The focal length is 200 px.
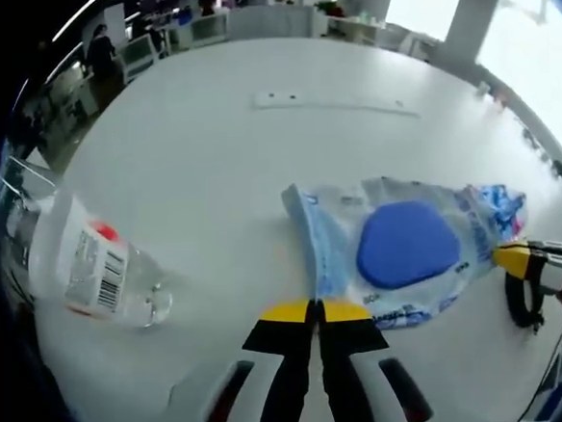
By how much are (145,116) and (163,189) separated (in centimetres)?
22.1

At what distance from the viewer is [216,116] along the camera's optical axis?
265mm

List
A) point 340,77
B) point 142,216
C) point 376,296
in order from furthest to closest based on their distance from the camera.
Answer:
point 340,77
point 142,216
point 376,296

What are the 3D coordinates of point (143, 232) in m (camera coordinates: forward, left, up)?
(0.171, 0.139, -0.021)

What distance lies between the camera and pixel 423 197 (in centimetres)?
16.8

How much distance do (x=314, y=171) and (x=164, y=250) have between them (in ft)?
0.54

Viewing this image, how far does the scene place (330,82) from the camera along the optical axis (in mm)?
327

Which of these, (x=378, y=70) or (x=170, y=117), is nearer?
(x=170, y=117)

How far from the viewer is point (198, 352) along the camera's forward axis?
118 millimetres

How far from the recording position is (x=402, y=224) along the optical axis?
154 mm

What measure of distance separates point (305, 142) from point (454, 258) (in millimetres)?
205

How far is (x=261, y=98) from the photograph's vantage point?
0.29 m

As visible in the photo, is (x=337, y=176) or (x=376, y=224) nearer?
(x=376, y=224)

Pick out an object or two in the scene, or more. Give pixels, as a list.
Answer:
- clear plastic bottle [96, 270]

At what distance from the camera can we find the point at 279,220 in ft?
0.57

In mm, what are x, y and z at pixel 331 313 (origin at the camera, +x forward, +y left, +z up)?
(87, -23, -49)

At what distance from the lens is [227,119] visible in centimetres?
25.8

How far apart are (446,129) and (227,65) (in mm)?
508
